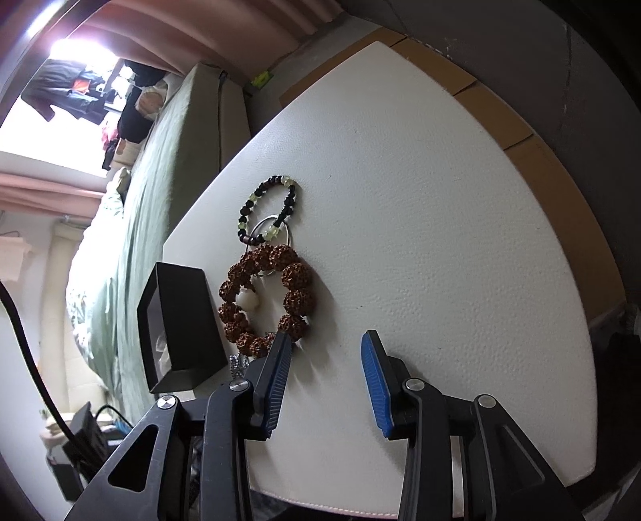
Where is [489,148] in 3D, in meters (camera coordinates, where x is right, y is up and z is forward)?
(0.085, 0.065, 0.093)

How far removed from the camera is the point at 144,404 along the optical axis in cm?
40.8

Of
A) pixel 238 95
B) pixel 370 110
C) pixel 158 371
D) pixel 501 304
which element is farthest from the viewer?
pixel 238 95

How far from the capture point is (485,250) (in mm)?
95

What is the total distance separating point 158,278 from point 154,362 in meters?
0.11

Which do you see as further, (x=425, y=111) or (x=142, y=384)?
(x=142, y=384)

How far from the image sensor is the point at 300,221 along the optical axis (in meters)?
0.17

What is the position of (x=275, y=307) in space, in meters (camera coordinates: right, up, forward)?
(-0.035, -0.022, 0.173)

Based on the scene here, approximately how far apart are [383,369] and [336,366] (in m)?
0.06

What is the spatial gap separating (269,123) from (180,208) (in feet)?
1.13

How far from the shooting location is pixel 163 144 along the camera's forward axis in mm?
623

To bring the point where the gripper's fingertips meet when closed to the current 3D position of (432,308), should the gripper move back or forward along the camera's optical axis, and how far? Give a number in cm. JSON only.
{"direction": "back", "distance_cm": 2.0}

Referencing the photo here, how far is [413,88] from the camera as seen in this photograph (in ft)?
0.40

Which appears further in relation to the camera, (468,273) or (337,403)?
(337,403)

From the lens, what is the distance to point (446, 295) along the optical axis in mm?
105

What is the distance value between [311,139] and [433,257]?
133 mm

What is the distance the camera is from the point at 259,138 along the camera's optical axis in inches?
8.73

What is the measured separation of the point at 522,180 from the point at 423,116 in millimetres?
71

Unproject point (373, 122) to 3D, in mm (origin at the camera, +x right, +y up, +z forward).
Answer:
(33, 103, 141)

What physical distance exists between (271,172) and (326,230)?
0.290 ft

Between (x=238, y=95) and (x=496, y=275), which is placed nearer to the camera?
(x=496, y=275)

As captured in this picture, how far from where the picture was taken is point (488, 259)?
0.308ft

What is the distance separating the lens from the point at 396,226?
4.94 inches

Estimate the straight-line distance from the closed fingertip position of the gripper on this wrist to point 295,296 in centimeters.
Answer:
3.5

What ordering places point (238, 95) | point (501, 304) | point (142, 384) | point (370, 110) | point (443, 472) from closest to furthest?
1. point (443, 472)
2. point (501, 304)
3. point (370, 110)
4. point (142, 384)
5. point (238, 95)

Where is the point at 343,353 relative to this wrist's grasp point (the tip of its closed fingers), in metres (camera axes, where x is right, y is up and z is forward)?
(0.010, -0.008, 0.006)

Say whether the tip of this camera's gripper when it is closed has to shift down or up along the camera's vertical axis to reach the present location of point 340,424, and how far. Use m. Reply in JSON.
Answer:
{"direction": "down", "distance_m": 0.052}
